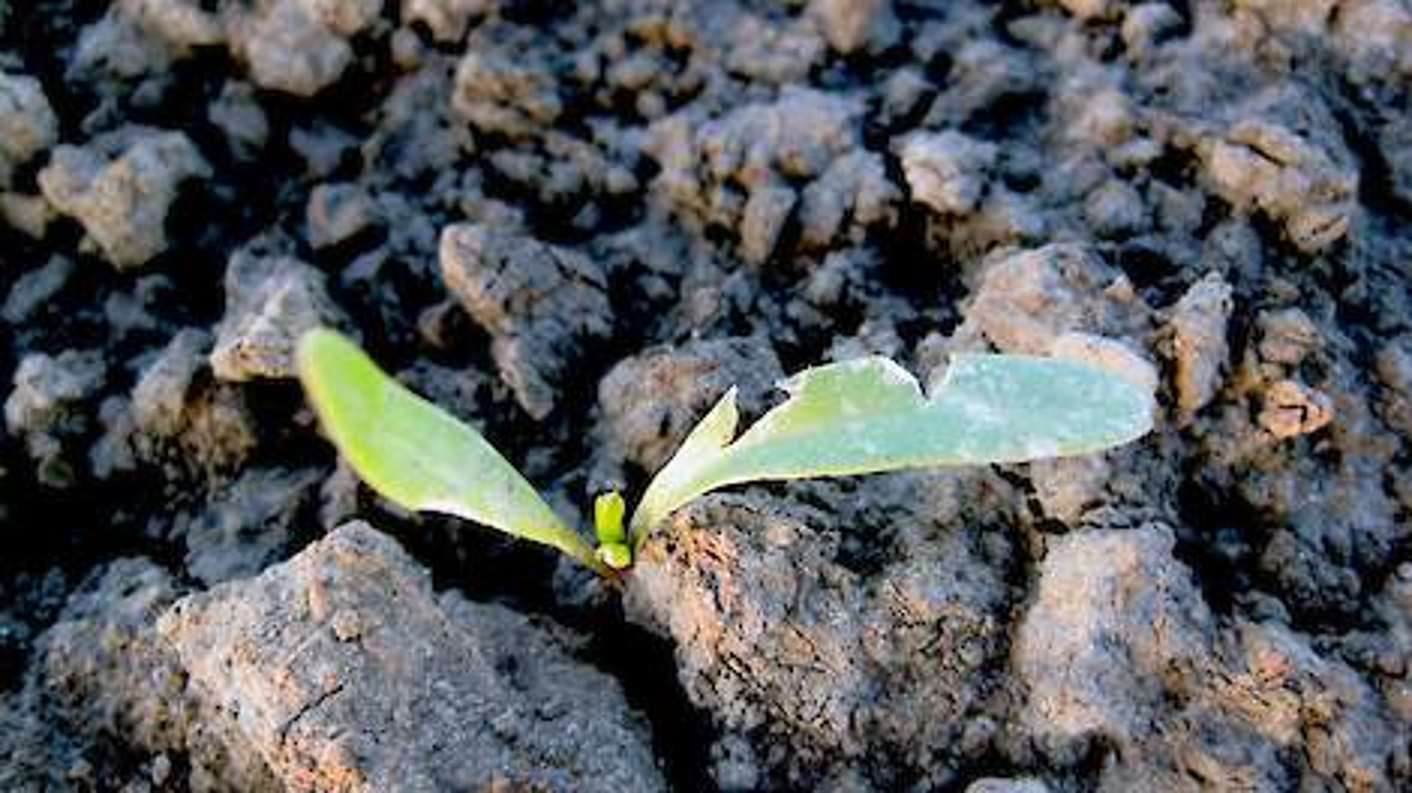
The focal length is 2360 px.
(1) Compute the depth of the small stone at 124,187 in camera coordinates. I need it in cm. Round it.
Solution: Around 16 cm
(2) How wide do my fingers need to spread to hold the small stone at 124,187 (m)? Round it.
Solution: Around 0.01 m
